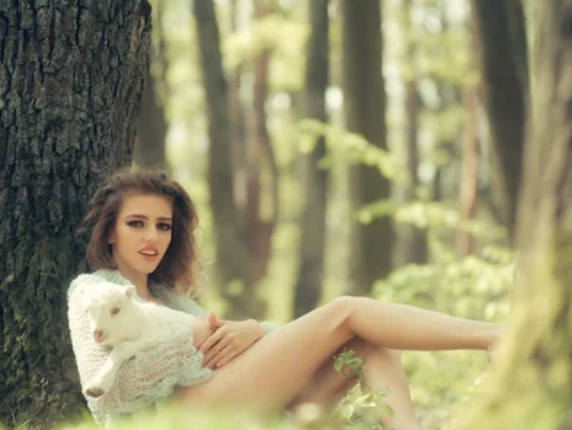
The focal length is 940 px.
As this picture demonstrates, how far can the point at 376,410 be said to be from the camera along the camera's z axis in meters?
4.30

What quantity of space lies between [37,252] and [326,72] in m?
9.70

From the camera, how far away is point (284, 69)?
1918 centimetres

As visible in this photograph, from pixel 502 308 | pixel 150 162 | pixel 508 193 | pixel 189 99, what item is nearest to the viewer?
pixel 502 308

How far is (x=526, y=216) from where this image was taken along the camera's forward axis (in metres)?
2.80

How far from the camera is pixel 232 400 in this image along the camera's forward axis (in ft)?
14.4

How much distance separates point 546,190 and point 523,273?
0.25 meters

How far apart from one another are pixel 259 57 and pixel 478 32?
10382mm

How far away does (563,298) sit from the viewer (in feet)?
8.43

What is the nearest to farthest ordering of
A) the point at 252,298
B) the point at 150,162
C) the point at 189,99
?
1. the point at 150,162
2. the point at 252,298
3. the point at 189,99

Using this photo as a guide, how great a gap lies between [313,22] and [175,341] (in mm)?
10032

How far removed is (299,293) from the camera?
1359cm

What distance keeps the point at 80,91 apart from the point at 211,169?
8012 mm

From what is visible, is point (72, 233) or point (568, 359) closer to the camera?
point (568, 359)

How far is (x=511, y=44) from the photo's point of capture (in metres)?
8.14

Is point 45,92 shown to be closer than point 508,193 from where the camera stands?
Yes

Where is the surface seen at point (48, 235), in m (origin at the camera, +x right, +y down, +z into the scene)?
(-1.19, 0.10, 4.73)

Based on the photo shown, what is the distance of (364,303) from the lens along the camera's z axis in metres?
4.39

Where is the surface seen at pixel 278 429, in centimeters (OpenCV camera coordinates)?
(-2, 62, 267)

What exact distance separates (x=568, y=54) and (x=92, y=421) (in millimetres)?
2794

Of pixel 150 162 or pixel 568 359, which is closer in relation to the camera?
pixel 568 359

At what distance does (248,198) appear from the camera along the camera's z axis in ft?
58.5

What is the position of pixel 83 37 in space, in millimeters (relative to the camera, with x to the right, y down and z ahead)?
(-1038, -910, 4846)
